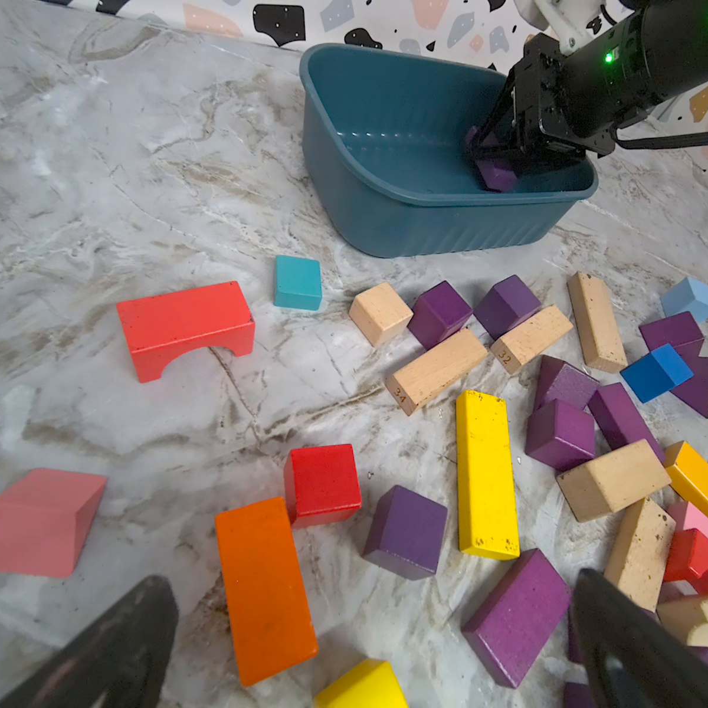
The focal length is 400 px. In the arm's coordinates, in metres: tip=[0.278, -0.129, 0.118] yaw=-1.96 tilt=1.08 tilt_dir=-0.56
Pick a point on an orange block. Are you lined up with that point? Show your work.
Orange block: at (268, 606)
Going straight down, the gripper lands at: (316, 610)
Offset right in the image ≈ -0.019 m
Offset up in the image ≈ 0.001 m
Image right, in the arm's axes = (cos(yaw), sin(yaw)) = (cos(-1.96), sin(-1.96)) = (-0.379, -0.925)
Image up, in the arm's axes = (-sin(yaw), cos(yaw)) = (0.925, -0.379)
Move = offset right × image right + offset up × image up = -0.019 × (-0.379, -0.925) + 0.001 × (0.925, -0.379) = (0.008, 0.017) m
Target = tip + move = (0.278, -0.129) + (0.008, 0.017) = (0.286, -0.112) m
Length of the move = √(0.008² + 0.017²) = 0.019 m
Lined up (within 0.02 m)? 0.019 < 0.02, so yes
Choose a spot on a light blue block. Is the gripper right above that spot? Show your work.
Light blue block: at (295, 271)
Going straight down, the gripper lands at: (316, 610)
Offset right in the image ≈ -0.026 m
Offset up in the image ≈ 0.171 m
Image right, in the arm's axes = (cos(yaw), sin(yaw)) = (cos(-1.96), sin(-1.96)) = (-0.379, -0.925)
Image up, in the arm's axes = (-sin(yaw), cos(yaw)) = (0.925, -0.379)
Move = offset right × image right + offset up × image up = -0.026 × (-0.379, -0.925) + 0.171 × (0.925, -0.379) = (0.168, -0.041) m
Target = tip + move = (0.278, -0.129) + (0.168, -0.041) = (0.446, -0.170) m
Length of the move = √(0.168² + (-0.041)²) = 0.173 m
Lined up (within 0.02 m)? 0.173 ≥ 0.02, so no
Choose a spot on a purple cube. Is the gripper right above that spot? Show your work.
Purple cube: at (409, 520)
Going straight down, the gripper lands at: (316, 610)
Offset right in the image ≈ 0.043 m
Offset up in the image ≈ 0.036 m
Image right, in the arm's axes = (cos(yaw), sin(yaw)) = (cos(-1.96), sin(-1.96)) = (-0.379, -0.925)
Image up, in the arm's axes = (-sin(yaw), cos(yaw)) = (0.925, -0.379)
Move = offset right × image right + offset up × image up = 0.043 × (-0.379, -0.925) + 0.036 × (0.925, -0.379) = (0.017, -0.053) m
Target = tip + move = (0.278, -0.129) + (0.017, -0.053) = (0.295, -0.182) m
Length of the move = √(0.017² + (-0.053)²) = 0.056 m
Lined up (within 0.02 m)? 0.056 ≥ 0.02, so no
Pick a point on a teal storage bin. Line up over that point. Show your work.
Teal storage bin: at (394, 109)
Going straight down, the gripper lands at: (316, 610)
Offset right in the image ≈ 0.038 m
Offset up in the image ≈ 0.366 m
Image right, in the arm's axes = (cos(yaw), sin(yaw)) = (cos(-1.96), sin(-1.96)) = (-0.379, -0.925)
Image up, in the arm's axes = (-sin(yaw), cos(yaw)) = (0.925, -0.379)
Move = offset right × image right + offset up × image up = 0.038 × (-0.379, -0.925) + 0.366 × (0.925, -0.379) = (0.324, -0.174) m
Target = tip + move = (0.278, -0.129) + (0.324, -0.174) = (0.602, -0.303) m
Length of the move = √(0.324² + (-0.174)²) = 0.368 m
Lined up before the move (within 0.02 m)? 0.368 ≥ 0.02, so no
